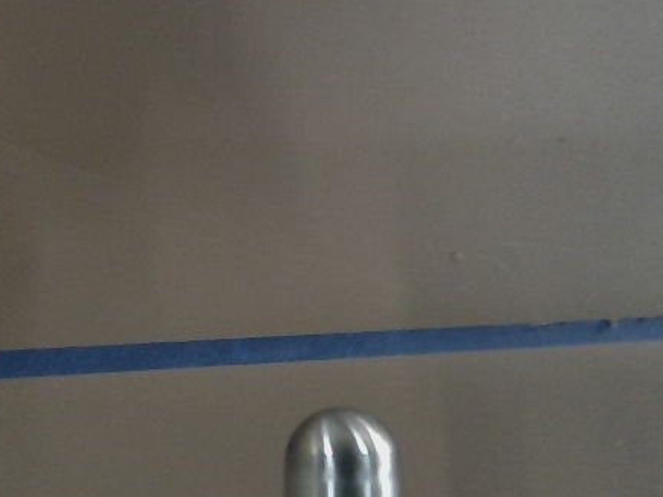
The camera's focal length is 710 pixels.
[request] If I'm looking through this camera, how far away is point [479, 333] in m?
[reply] about 0.273 m
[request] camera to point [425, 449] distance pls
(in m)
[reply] about 0.259 m
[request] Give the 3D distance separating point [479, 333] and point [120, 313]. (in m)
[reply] about 0.134 m
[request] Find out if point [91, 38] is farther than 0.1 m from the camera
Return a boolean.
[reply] true
